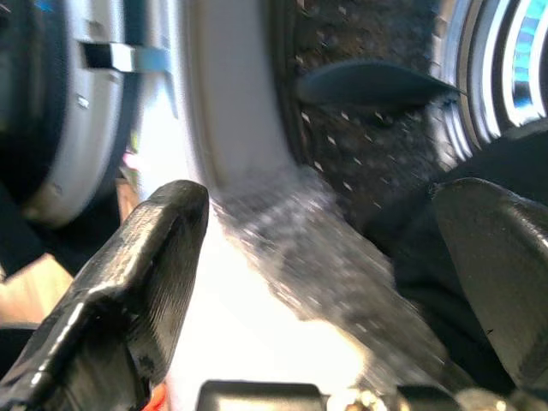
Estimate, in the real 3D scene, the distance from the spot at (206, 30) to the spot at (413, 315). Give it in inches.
8.1in.

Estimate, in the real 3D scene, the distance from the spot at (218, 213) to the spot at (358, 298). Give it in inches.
3.7in.

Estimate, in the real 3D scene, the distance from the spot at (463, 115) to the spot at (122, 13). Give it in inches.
21.3in.

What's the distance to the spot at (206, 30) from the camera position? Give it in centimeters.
22.6cm.

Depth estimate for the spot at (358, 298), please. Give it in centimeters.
16.1cm.

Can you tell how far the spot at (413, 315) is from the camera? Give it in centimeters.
16.4cm.

